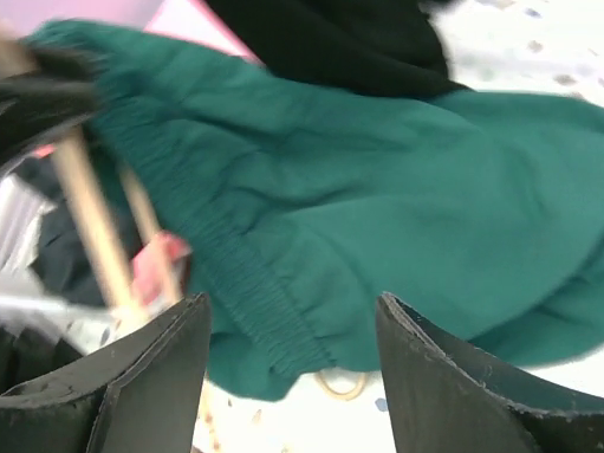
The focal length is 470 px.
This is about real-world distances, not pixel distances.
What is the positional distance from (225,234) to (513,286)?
0.208m

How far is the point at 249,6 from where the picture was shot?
0.300 meters

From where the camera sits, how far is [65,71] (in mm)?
217

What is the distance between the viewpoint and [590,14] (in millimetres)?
443

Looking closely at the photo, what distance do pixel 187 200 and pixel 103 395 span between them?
0.936 feet

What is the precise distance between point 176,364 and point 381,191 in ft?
0.925

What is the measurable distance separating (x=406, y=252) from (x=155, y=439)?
0.269m

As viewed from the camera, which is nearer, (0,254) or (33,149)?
(33,149)

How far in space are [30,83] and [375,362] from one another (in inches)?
11.19

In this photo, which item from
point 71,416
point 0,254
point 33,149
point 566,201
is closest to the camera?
point 71,416

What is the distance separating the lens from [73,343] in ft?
1.894

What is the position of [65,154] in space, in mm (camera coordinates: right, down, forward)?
(-110, -34, 215)

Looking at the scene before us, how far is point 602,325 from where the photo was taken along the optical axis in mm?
310

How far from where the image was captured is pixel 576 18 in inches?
17.66

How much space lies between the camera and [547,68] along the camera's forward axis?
44.1 cm

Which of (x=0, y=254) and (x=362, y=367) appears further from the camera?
(x=0, y=254)

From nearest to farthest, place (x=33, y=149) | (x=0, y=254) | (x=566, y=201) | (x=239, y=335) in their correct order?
(x=33, y=149), (x=566, y=201), (x=239, y=335), (x=0, y=254)

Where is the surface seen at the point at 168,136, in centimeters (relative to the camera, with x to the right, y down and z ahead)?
(-10.0, -6.7, 34.7)

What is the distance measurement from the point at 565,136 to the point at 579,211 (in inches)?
2.85

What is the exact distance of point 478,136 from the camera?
36.5 cm

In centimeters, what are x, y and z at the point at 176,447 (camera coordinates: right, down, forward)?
(-3.0, 5.2, 10.7)

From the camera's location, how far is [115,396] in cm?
7.2

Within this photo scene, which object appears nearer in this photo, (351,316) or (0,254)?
(351,316)
